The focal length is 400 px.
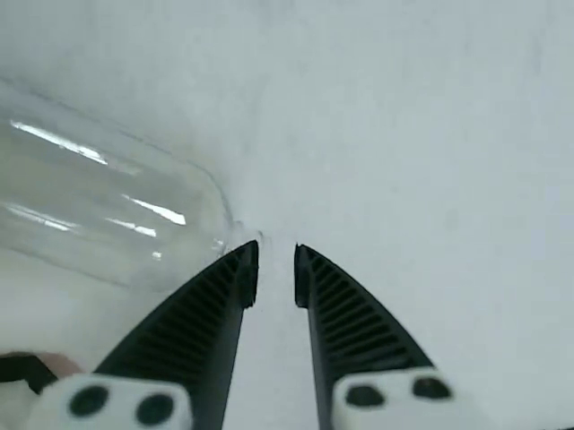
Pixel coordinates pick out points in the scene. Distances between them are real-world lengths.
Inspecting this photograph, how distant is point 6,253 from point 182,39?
0.096 meters

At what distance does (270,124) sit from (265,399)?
4.84 inches

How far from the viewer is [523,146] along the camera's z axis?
0.616ft

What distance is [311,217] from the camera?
0.169 m

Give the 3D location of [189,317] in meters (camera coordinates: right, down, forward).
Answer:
(-0.027, 0.025, 0.100)

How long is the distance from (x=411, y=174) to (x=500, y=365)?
4.83 inches

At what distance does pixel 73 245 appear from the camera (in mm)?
145

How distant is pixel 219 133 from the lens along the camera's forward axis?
151 mm

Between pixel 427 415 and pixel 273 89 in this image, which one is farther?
pixel 273 89

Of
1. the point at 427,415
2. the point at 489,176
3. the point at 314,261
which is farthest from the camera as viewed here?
the point at 489,176

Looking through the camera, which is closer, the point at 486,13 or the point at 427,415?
the point at 427,415

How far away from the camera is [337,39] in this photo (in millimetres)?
154

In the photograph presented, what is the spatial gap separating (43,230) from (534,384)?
25.5 cm

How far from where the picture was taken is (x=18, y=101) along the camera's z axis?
131 millimetres

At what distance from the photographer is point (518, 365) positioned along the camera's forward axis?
8.71 inches

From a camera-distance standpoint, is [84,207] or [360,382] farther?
[84,207]

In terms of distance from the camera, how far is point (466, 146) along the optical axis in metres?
0.180

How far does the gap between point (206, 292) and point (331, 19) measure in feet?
0.360

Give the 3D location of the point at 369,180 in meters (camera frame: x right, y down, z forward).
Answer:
(0.031, -0.015, 0.172)

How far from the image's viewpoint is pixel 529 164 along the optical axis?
19.1cm

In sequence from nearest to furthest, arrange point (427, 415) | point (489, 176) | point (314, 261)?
1. point (427, 415)
2. point (314, 261)
3. point (489, 176)

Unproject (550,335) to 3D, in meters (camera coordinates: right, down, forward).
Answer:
(0.138, 0.066, 0.222)

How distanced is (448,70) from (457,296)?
10.6 cm
